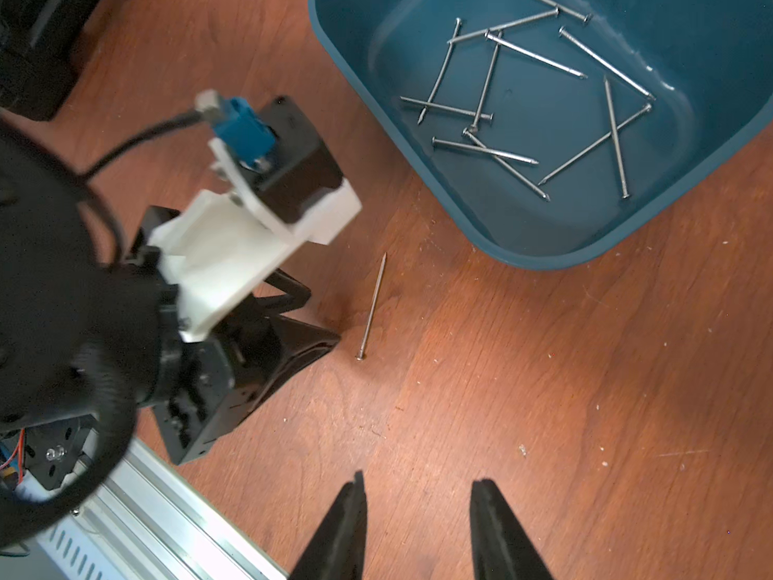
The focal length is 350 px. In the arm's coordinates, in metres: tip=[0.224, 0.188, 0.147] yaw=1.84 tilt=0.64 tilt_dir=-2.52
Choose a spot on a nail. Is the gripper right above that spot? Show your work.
Nail: at (491, 37)
Going straight down, the gripper lands at: (477, 416)
Offset right in the image ≈ 0.014 m
Offset up in the image ≈ 0.240 m
Image right, in the arm's axes = (cos(yaw), sin(yaw)) = (cos(1.84), sin(1.84)) = (-0.266, 0.964)
Image up, in the arm's axes = (-sin(yaw), cos(yaw)) = (-0.964, -0.266)
Move = offset right * image right + offset up * image up = 0.014 * (-0.266, 0.964) + 0.240 * (-0.964, -0.266) = (-0.235, -0.050) m
Goal = tip + move = (0.224, 0.188) + (-0.235, -0.050) = (-0.011, 0.138) m
Distance to move = sqrt((-0.235)^2 + (-0.050)^2) = 0.240 m
Lined up (within 0.02 m)? 0.240 >= 0.02, so no
